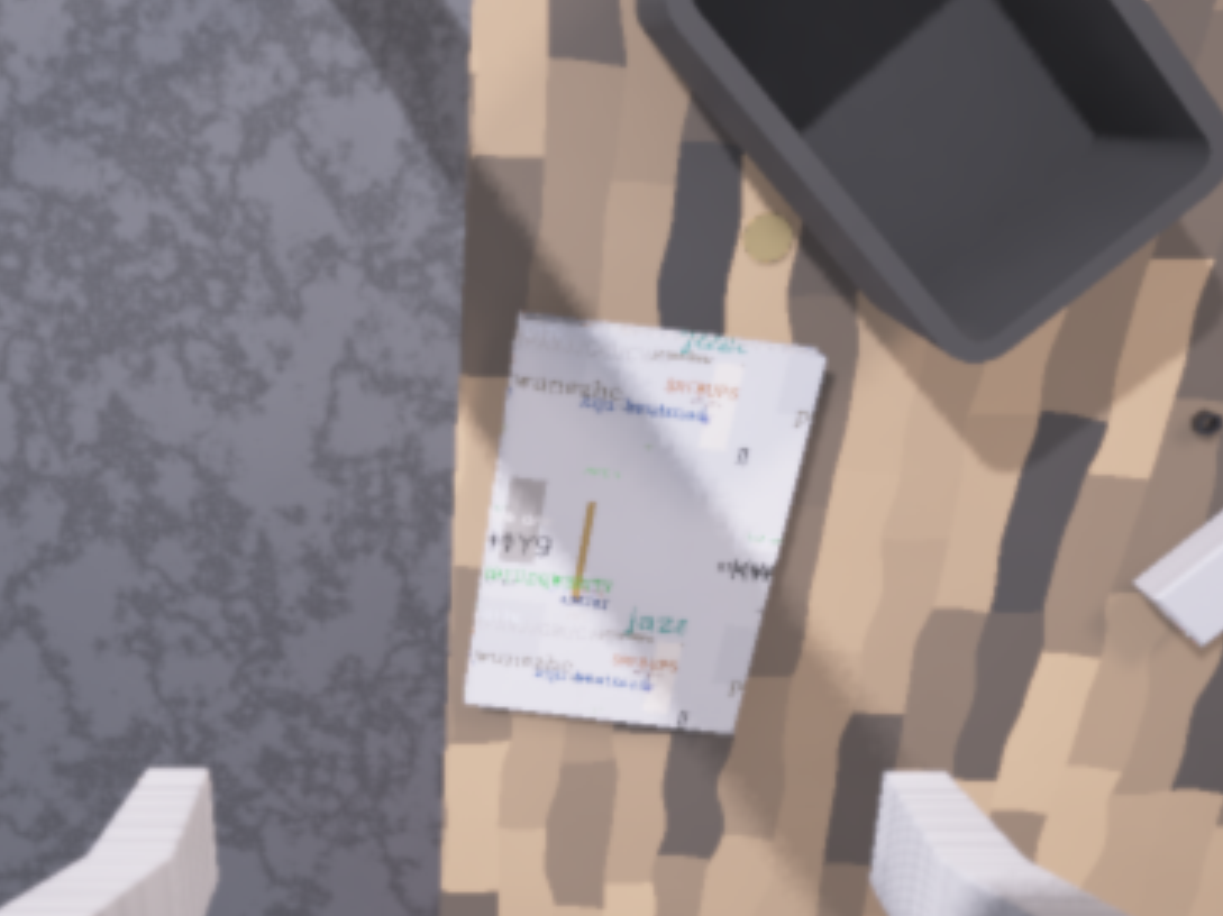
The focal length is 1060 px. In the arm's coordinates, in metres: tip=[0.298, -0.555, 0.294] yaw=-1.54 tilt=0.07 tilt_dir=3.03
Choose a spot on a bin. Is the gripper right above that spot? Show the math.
Bin: at (938, 69)
Spot straight below the gripper: (506, 322)
Error right in the image: about 0.158 m
Error up in the image: about 0.096 m
Image right, in the arm's axes = (cos(yaw), sin(yaw)) = (cos(-1.54), sin(-1.54)) = (0.031, -1.000)
Image up, in the arm's axes = (-sin(yaw), cos(yaw)) = (1.000, 0.031)
Move = error right * image right + error up * image up = 0.158 * (0.031, -1.000) + 0.096 * (1.000, 0.031) = (0.101, -0.155) m
New position = tip + move = (0.298, -0.555) + (0.101, -0.155) = (0.399, -0.710) m
Distance to move = sqrt(0.101^2 + (-0.155)^2) = 0.185 m
Lined up (within 0.02 m)? 0.185 >= 0.02, so no
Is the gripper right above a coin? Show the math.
Coin: at (766, 237)
Spot straight below the gripper: (506, 322)
Error right in the image: about 0.101 m
Error up in the image: about 0.035 m
Image right, in the arm's axes = (cos(yaw), sin(yaw)) = (cos(-1.54), sin(-1.54)) = (0.031, -1.000)
Image up, in the arm's axes = (-sin(yaw), cos(yaw)) = (1.000, 0.031)
Move = error right * image right + error up * image up = 0.101 * (0.031, -1.000) + 0.035 * (1.000, 0.031) = (0.038, -0.100) m
New position = tip + move = (0.298, -0.555) + (0.038, -0.100) = (0.336, -0.655) m
Distance to move = sqrt(0.038^2 + (-0.100)^2) = 0.107 m
Lined up (within 0.02 m)? 0.107 >= 0.02, so no
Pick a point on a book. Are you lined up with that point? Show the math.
Book: at (635, 520)
Spot straight below the gripper: (506, 322)
Error right in the image: about 0.055 m
Error up in the image: about -0.082 m
Image right, in the arm's axes = (cos(yaw), sin(yaw)) = (cos(-1.54), sin(-1.54)) = (0.031, -1.000)
Image up, in the arm's axes = (-sin(yaw), cos(yaw)) = (1.000, 0.031)
Move = error right * image right + error up * image up = 0.055 * (0.031, -1.000) + (-0.082) * (1.000, 0.031) = (-0.080, -0.058) m
New position = tip + move = (0.298, -0.555) + (-0.080, -0.058) = (0.218, -0.613) m
Distance to move = sqrt((-0.080)^2 + (-0.058)^2) = 0.099 m
Lined up (within 0.02 m)? 0.099 >= 0.02, so no
